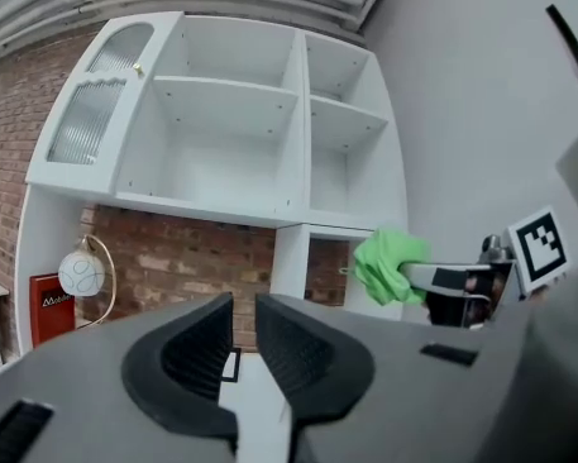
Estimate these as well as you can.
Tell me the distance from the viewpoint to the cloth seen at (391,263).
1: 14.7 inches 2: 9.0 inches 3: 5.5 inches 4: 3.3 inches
2
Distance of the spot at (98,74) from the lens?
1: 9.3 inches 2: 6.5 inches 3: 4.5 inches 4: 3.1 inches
1
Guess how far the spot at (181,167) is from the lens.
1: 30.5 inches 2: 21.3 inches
2
